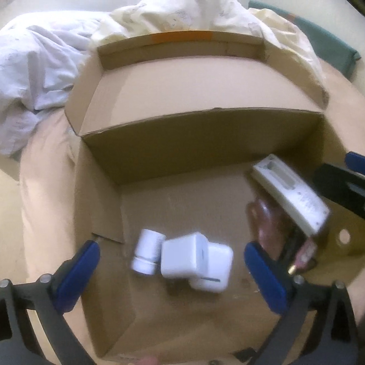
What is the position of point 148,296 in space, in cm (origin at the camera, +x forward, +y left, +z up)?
(16.6, 3.8, -13.2)

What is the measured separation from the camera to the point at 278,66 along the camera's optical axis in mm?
210

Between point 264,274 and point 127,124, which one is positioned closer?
point 264,274

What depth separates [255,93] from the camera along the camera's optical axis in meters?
0.160

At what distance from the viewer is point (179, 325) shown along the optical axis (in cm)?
13.0

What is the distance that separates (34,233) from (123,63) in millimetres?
314

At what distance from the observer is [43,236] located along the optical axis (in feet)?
0.634

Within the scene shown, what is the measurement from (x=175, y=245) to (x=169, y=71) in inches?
8.27

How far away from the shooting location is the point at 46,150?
267 millimetres

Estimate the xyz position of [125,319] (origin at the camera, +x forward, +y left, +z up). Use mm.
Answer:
(128, 56, -137)

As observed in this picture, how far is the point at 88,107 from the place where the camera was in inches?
6.23

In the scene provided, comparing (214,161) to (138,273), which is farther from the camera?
(214,161)

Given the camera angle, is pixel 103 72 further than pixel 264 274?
Yes

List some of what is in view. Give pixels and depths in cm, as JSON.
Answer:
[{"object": "white remote", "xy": [289, 193], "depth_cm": 18.7}, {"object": "open cardboard box", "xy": [202, 134], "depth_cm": 16.6}, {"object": "small white bottle", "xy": [147, 255], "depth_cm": 16.7}, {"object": "white charger", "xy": [184, 258], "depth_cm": 15.5}]

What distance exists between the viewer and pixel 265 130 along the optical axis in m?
0.173

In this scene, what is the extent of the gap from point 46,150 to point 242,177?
361 millimetres

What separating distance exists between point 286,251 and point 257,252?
12.9cm

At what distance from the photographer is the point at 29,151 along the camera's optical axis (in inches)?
10.53
